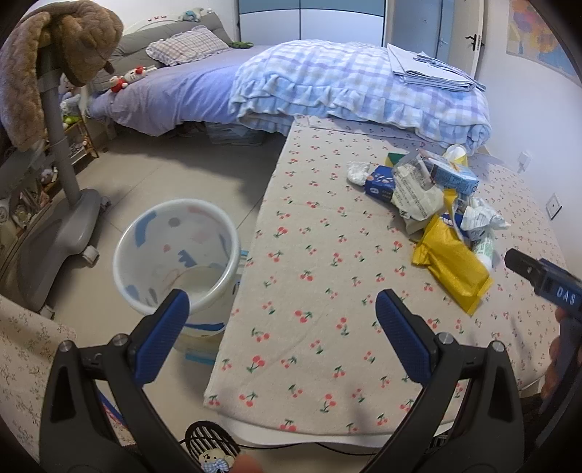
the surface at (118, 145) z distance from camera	117 cm.
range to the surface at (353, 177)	33 cm.
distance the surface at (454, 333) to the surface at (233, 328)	25 cm.
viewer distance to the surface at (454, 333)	18 cm.
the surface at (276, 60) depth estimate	46 cm.
